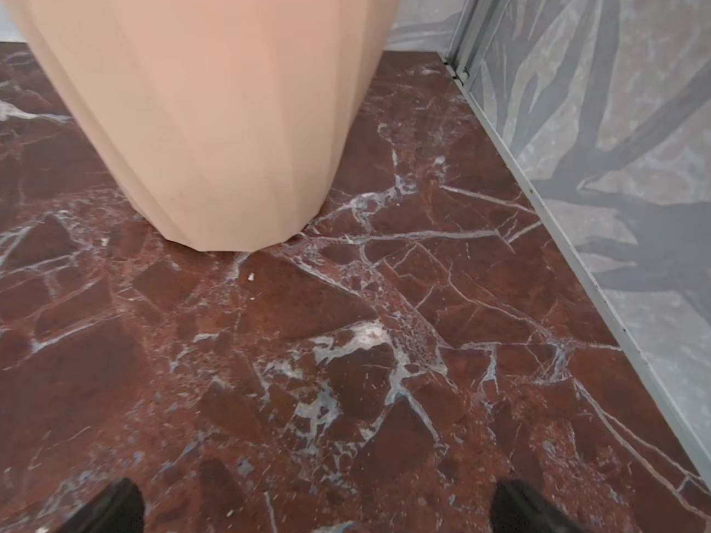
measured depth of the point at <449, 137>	377 mm
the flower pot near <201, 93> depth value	142 mm
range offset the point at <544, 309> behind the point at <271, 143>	110 mm
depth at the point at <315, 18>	138 mm
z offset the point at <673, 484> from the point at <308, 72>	78 mm
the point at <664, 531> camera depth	215 mm
